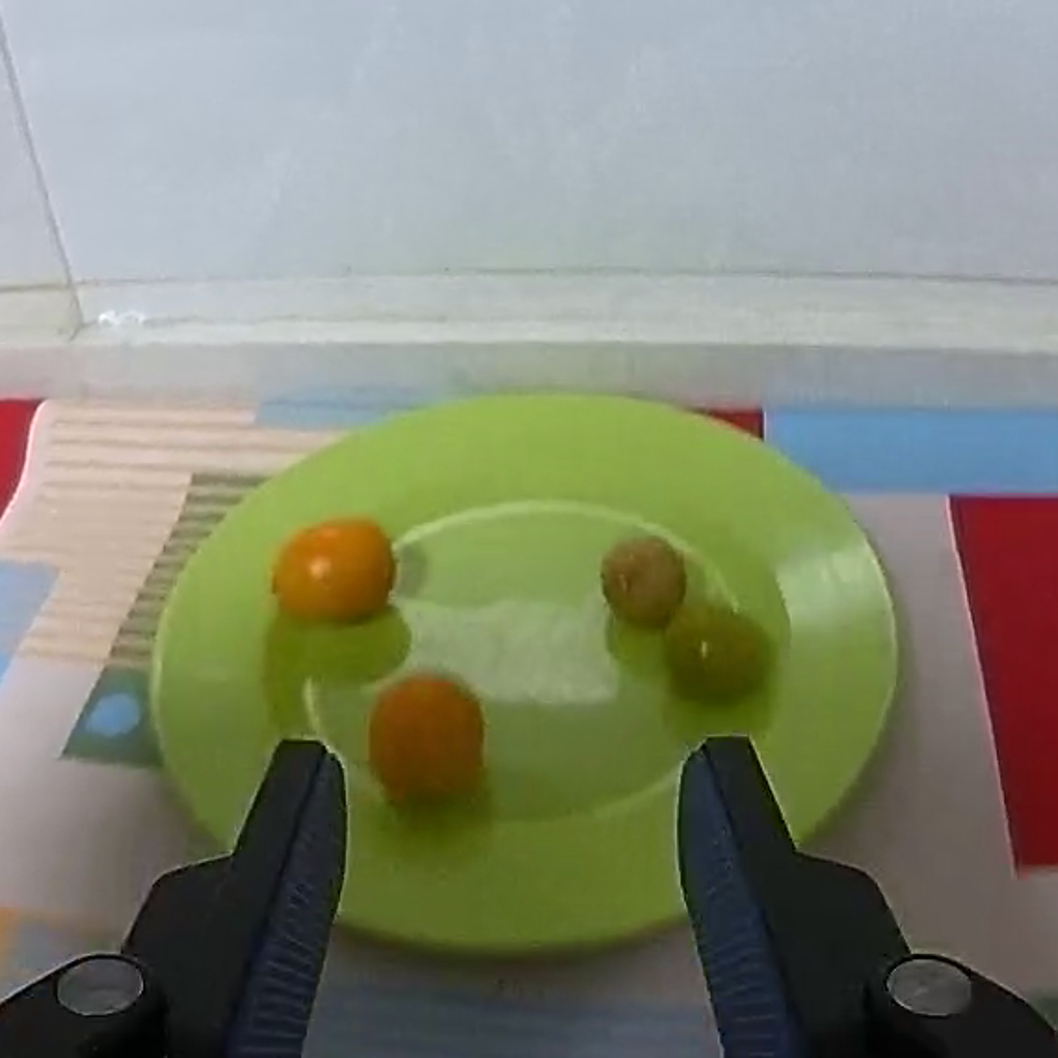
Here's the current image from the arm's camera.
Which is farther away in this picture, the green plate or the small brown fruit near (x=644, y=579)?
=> The green plate.
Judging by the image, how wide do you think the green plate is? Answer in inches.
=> ~8 in.
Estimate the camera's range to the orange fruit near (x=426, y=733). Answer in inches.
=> ~12 in.
